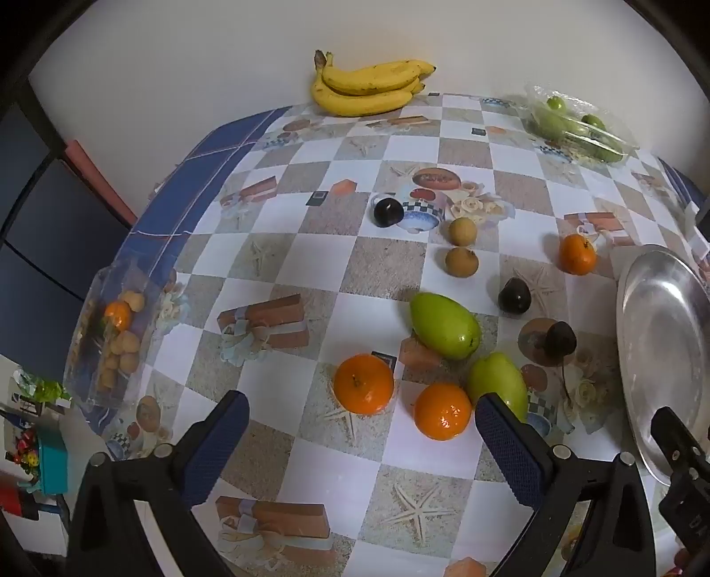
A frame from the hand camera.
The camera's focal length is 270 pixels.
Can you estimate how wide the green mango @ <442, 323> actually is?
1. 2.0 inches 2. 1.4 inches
2. 1.4 inches

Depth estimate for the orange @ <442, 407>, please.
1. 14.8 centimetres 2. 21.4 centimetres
1. 14.8 centimetres

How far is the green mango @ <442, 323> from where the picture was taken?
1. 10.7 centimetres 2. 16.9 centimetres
2. 16.9 centimetres

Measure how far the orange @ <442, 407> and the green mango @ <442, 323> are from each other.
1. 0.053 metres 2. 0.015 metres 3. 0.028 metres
1. 0.053 metres

